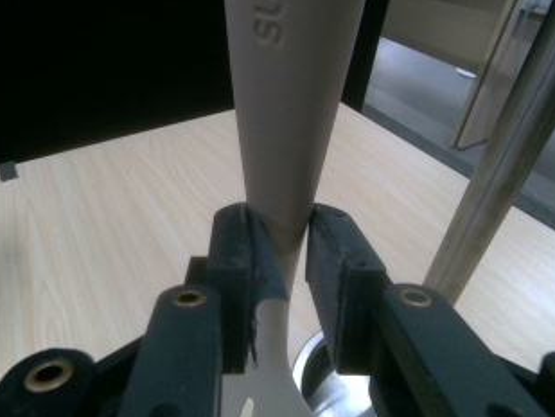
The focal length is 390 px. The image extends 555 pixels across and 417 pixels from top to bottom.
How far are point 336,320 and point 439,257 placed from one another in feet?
0.486

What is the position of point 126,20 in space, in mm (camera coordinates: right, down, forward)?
(-304, -378, 757)

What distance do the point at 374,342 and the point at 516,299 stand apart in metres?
0.399

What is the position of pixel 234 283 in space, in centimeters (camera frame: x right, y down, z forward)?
(-0.8, 1.4, 7.4)

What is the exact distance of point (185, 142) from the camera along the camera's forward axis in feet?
1.886

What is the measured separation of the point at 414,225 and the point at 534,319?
0.480 feet

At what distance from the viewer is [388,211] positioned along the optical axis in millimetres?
493

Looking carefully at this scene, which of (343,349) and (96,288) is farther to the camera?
(96,288)

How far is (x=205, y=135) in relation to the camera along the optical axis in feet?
1.948

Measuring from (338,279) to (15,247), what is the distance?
1.428 feet

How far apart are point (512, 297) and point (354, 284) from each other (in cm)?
40.4

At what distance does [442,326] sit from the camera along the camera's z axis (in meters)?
0.065

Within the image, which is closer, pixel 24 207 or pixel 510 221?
pixel 24 207

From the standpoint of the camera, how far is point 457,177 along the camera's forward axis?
0.562 m

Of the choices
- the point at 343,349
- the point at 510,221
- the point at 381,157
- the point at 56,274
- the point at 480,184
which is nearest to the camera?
the point at 343,349

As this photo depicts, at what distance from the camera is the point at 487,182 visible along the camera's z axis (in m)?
0.177

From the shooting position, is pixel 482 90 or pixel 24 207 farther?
pixel 482 90

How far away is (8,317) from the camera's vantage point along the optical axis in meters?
0.334

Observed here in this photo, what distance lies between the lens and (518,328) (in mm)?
380

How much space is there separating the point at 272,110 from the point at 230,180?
0.445 meters

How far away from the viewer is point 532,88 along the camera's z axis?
14.8 centimetres

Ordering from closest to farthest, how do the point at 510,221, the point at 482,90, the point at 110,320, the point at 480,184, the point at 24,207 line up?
1. the point at 480,184
2. the point at 110,320
3. the point at 24,207
4. the point at 510,221
5. the point at 482,90

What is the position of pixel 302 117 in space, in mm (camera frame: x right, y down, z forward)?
(4, -17, 72)
